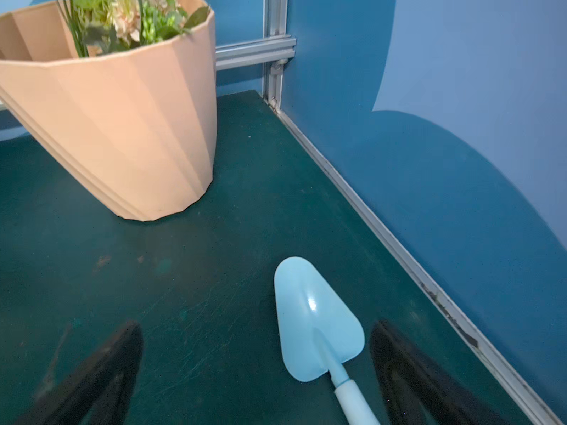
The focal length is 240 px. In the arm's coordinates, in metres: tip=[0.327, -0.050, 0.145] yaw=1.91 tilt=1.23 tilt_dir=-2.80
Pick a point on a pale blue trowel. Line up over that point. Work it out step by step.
Pale blue trowel: pixel (320, 328)
Going straight down, the gripper lands at: (253, 393)
Offset right in the image: about 0.060 m
Offset up in the image: about 0.043 m
Image right, in the arm's axes = (cos(yaw), sin(yaw)) = (cos(1.91), sin(1.91)) = (-0.333, 0.943)
Image up, in the arm's axes = (-sin(yaw), cos(yaw)) = (-0.943, -0.333)
Move = offset right * image right + offset up * image up = 0.060 * (-0.333, 0.943) + 0.043 * (-0.943, -0.333) = (-0.061, 0.042) m
Goal = tip + move = (0.327, -0.050) + (-0.061, 0.042) = (0.266, -0.008) m
Distance to move = sqrt((-0.061)^2 + 0.042^2) = 0.074 m
Already lined up (within 0.02 m)? 0.074 >= 0.02, so no
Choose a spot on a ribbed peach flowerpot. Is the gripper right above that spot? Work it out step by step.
Ribbed peach flowerpot: pixel (119, 114)
Going straight down, the gripper lands at: (253, 393)
Offset right in the image: about -0.103 m
Offset up in the image: about 0.142 m
Image right, in the arm's axes = (cos(yaw), sin(yaw)) = (cos(1.91), sin(1.91)) = (-0.333, 0.943)
Image up, in the arm's axes = (-sin(yaw), cos(yaw)) = (-0.943, -0.333)
Move = offset right * image right + offset up * image up = -0.103 * (-0.333, 0.943) + 0.142 * (-0.943, -0.333) = (-0.100, -0.144) m
Goal = tip + move = (0.327, -0.050) + (-0.100, -0.144) = (0.227, -0.194) m
Distance to move = sqrt((-0.100)^2 + (-0.144)^2) = 0.175 m
Lined up (within 0.02 m)? 0.175 >= 0.02, so no
